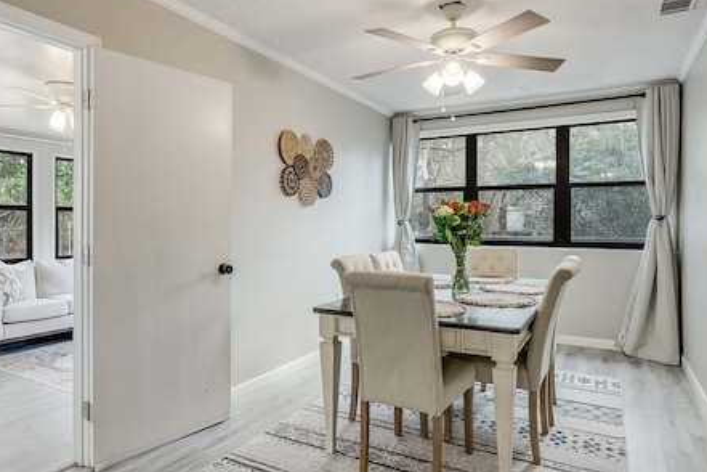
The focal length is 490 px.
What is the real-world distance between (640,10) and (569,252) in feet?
8.14

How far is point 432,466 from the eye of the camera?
2.33 m

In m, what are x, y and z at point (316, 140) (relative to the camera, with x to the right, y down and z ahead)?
(-0.32, -0.82, 4.20)

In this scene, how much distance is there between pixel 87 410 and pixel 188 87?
1.75m

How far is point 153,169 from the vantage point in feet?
8.41

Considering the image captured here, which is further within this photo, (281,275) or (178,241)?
(281,275)

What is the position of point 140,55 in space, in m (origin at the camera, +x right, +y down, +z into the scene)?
(-1.16, -0.98, 2.63)

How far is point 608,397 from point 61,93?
4.78 m

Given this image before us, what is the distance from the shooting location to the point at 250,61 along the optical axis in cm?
341

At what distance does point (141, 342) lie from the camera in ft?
8.34

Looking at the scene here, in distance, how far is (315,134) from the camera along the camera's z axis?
13.7ft

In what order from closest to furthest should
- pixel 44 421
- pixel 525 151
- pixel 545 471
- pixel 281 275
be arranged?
pixel 545 471, pixel 44 421, pixel 281 275, pixel 525 151

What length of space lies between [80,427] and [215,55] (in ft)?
7.42

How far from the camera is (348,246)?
480cm

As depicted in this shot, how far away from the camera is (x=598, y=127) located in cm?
479

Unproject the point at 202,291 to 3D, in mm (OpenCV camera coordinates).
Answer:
(-887, 323, 2875)

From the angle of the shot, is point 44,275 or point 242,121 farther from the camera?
point 44,275

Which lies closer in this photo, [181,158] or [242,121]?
[181,158]

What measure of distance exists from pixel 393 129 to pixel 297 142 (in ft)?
6.34

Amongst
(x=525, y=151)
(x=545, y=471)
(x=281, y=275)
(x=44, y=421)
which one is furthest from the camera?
(x=525, y=151)

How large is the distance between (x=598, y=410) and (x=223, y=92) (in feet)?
10.1

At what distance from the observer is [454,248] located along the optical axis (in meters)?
2.97

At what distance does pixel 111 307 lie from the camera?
2402mm
